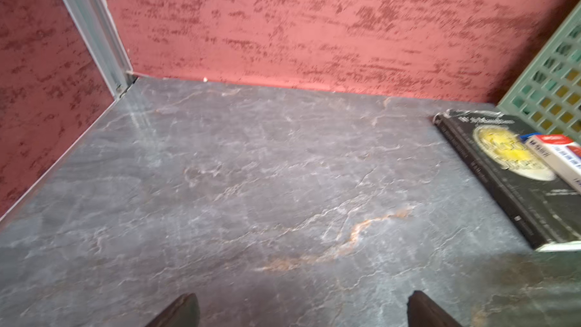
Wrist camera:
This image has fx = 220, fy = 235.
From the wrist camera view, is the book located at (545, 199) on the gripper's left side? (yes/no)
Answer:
no
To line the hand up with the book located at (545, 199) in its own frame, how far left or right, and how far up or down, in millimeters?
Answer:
right 280, then down 43
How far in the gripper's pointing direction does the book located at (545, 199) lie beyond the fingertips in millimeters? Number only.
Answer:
150
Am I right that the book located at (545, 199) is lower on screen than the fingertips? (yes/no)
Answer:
no
